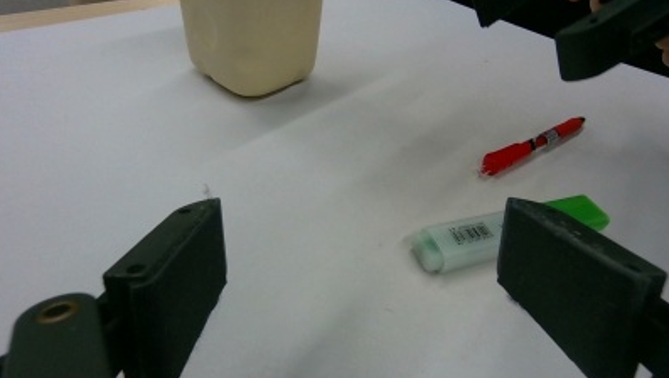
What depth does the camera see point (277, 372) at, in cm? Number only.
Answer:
14.3
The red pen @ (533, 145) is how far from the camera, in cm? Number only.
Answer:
27.1
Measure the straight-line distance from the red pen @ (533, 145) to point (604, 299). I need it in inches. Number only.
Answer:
9.1
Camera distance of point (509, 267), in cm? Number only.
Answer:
9.2
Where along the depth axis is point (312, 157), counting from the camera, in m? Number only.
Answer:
0.243
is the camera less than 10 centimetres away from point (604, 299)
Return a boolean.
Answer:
True
